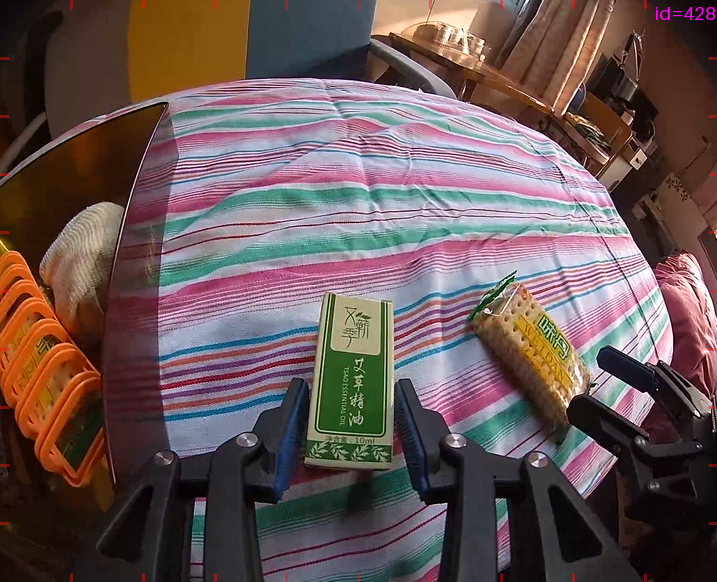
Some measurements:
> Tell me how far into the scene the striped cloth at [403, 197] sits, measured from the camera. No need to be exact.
Approximately 21 cm.
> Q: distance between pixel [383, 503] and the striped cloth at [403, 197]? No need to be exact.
Approximately 20 cm.
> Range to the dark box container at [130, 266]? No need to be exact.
Approximately 9 cm.
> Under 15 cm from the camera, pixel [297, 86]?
No.
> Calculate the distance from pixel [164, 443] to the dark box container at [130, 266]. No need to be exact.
Approximately 8 cm.
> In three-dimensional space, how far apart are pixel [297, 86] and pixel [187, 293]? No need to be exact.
Approximately 32 cm.
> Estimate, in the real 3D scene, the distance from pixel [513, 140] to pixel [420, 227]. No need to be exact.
Approximately 33 cm.
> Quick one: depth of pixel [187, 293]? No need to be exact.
Approximately 13 cm.
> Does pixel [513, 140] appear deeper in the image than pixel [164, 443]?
Yes.
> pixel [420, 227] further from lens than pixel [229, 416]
Yes.
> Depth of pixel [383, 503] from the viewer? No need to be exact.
Approximately 10 cm.
